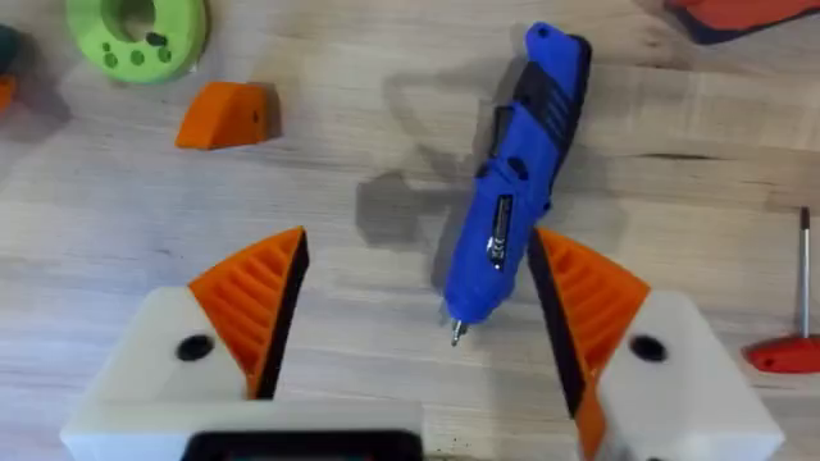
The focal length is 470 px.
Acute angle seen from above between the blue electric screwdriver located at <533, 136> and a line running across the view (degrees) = 74
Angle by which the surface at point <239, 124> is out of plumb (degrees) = 2
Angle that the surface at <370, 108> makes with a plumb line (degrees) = 90
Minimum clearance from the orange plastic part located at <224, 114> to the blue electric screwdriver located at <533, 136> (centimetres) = 14.5
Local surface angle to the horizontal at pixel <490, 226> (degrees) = 19
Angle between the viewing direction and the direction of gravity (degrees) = 14
